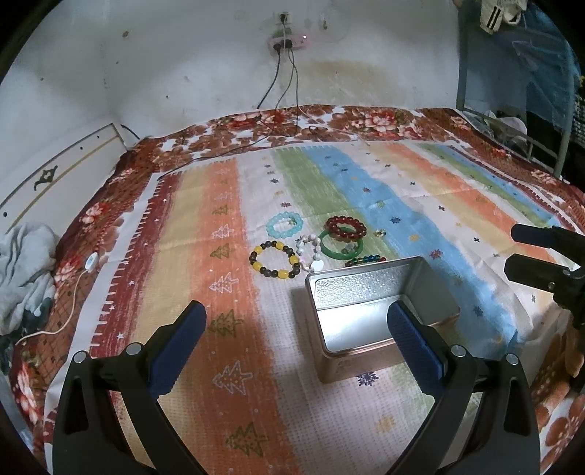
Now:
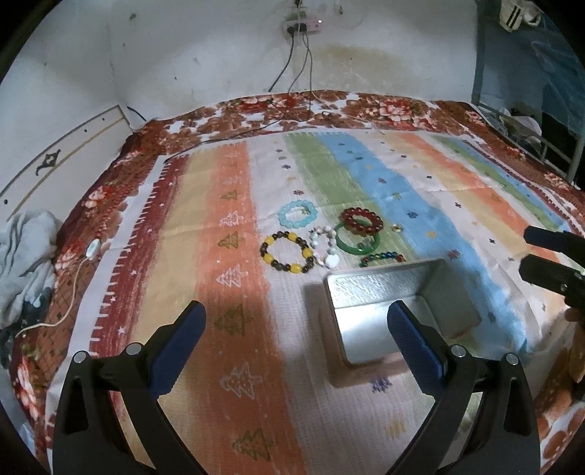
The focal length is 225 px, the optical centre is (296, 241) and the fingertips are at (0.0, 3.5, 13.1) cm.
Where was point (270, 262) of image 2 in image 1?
[259, 270]
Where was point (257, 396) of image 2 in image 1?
[249, 392]
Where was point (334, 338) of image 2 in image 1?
[317, 336]
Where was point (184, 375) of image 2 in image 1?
[181, 375]
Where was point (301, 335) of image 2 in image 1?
[288, 336]
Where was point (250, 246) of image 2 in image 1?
[240, 256]
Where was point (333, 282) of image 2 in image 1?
[314, 283]
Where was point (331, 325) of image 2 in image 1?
[313, 323]
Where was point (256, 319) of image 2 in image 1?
[247, 321]
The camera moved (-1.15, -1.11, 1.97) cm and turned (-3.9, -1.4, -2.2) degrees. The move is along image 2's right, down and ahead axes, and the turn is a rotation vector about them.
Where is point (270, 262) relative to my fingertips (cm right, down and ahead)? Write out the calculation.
Same point in image 1: (259, 270)
Lens distortion: small
Without the rotation = (259, 270) rotated by (3.9, 1.4, 2.2) degrees = (264, 253)
Parallax in y = 253 - 262 = -9 px, too small to triangulate
Depth ~ 30.1 cm
Right of the camera = (x - centre x) * depth / focal length = (270 - 296) * 30.1 / 225 = -3.5 cm
Down from the camera = (y - centre y) * depth / focal length = (262 - 241) * 30.1 / 225 = 2.8 cm
Offset = (right, down, depth) - fingertips = (-3.5, 2.8, 30.1) - (0.0, 3.5, 13.1) = (-3.5, -0.7, 17.0) cm
Would closing now pinch that exact spot? no
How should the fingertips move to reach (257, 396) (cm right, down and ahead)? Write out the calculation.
Same point in image 1: (249, 392)
Lens distortion: significant, but it mostly cancels in the depth
Without the rotation = (249, 392) rotated by (3.9, 1.4, 2.2) degrees = (251, 368)
Parallax in y = 368 - 396 = -28 px
Pixels from centre = 368 - 241 = 127 px
Depth = (focal length * move down - pixels from centre * move ahead) / parallax = (225 * (-1.11) - 127 * 1.97) / (-28) = (-249.75 - 250.19) / (-28) = -499.94 / (-28) = 17.9 cm
Right of the camera ~ -3.7 cm
Down from the camera ~ 15.2 cm
Offset = (right, down, depth) - fingertips = (-3.7, 15.2, 17.9) - (0.0, 3.5, 13.1) = (-3.7, 11.7, 4.8) cm
Would closing now pinch that exact spot? no
